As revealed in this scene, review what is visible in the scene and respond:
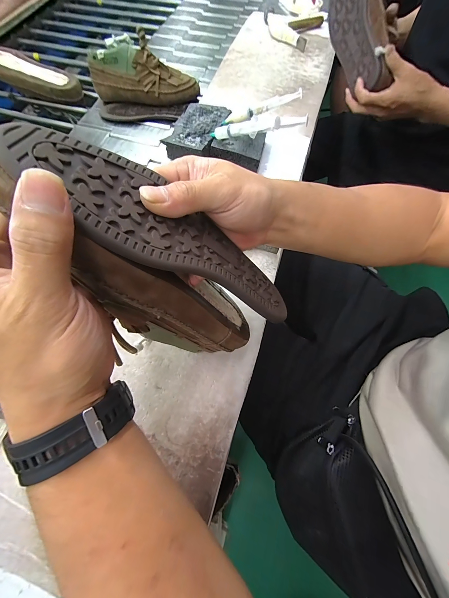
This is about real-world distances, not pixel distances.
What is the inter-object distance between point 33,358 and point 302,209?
238mm

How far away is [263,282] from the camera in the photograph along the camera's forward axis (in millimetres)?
255

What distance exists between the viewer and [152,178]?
0.179 metres

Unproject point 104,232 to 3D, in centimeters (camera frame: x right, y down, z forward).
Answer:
(-6.7, -3.7, 13.2)

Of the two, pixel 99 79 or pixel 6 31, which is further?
pixel 6 31

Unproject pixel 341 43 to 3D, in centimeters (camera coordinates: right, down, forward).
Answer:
(24.7, -53.8, 50.6)

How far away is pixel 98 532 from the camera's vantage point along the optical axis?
0.122 metres

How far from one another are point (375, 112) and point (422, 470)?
0.616 metres

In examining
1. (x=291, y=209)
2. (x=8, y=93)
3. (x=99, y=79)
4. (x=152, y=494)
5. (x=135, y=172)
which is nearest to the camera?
(x=152, y=494)

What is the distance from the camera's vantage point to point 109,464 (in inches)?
5.33

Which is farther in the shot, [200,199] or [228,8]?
[228,8]

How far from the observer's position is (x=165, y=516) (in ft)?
0.476

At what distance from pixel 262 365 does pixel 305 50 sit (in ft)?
2.521

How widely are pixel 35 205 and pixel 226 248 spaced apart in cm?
14.1

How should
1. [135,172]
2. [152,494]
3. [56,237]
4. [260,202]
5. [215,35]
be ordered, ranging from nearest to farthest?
[56,237] → [152,494] → [135,172] → [260,202] → [215,35]

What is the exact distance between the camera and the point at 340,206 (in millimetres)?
250

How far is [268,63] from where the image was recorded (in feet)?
1.900

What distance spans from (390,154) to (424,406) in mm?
682

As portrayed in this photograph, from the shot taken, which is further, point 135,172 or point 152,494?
point 135,172

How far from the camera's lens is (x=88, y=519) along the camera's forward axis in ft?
0.398

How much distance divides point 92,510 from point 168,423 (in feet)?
0.498

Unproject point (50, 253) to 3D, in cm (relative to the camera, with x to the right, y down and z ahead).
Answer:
(-7.8, -2.0, 10.8)

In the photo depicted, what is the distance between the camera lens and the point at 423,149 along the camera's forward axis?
0.604 meters
